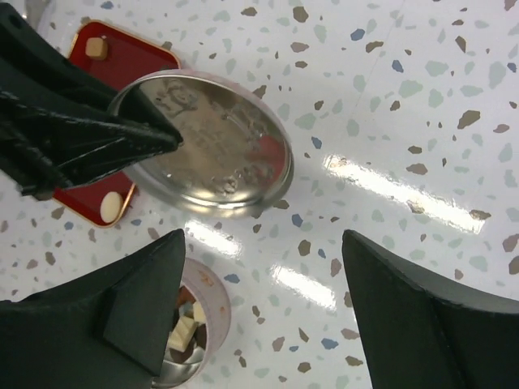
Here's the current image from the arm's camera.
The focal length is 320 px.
To back the gripper away from the red tray located at (134, 58) along the image's horizontal axis, should it move left or right?
=> right
The red tray located at (134, 58) stays put while the round tin located at (231, 168) is moved to it. Is that move closer to the camera or farther from the camera?
=> farther
Which horizontal direction does the round tin located at (231, 168) take toward the red tray located at (134, 58) in this image, right or left?
=> left
The round tin located at (231, 168) doesn't move. Which direction in the frame, up or down, does the red tray located at (134, 58) have to travel to reach it?
=> down
